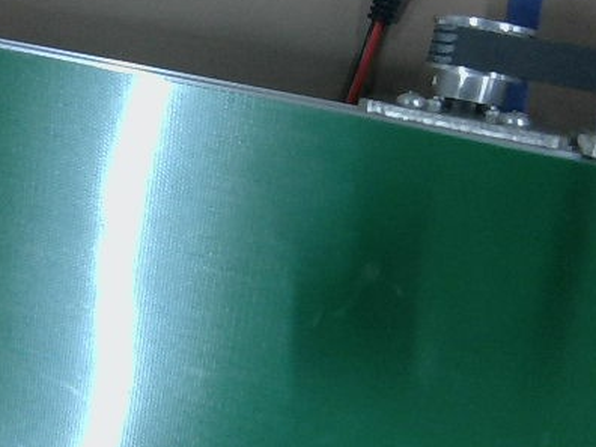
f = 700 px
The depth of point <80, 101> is 0.19m.
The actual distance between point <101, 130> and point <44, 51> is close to 0.03m.
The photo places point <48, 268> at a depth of 0.20m.
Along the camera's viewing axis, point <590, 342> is 0.17m out.
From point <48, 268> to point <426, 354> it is 0.11m.
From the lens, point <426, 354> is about 0.18m away.
